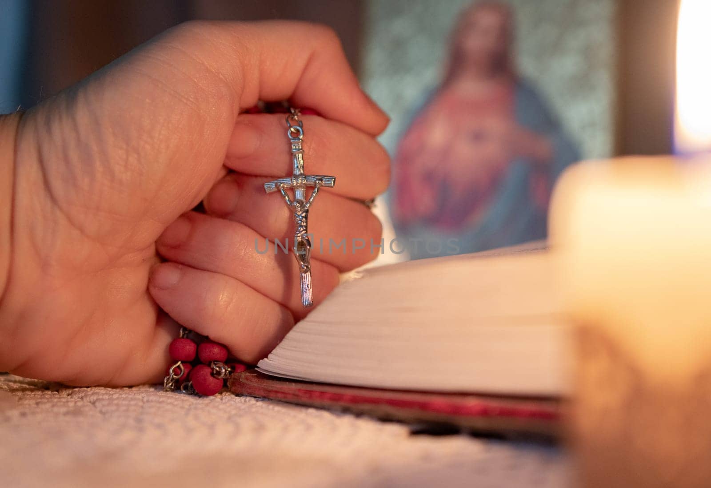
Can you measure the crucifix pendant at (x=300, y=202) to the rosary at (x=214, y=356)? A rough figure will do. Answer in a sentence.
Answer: I get 49mm.
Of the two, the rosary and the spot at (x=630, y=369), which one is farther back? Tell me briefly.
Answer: the rosary
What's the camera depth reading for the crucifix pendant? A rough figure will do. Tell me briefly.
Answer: 224mm.
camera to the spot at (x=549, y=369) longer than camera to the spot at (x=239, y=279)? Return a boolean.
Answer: False
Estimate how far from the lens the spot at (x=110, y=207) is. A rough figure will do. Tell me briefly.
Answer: Maybe 202mm.
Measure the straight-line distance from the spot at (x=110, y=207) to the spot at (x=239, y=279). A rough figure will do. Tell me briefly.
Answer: Looks like 42mm.
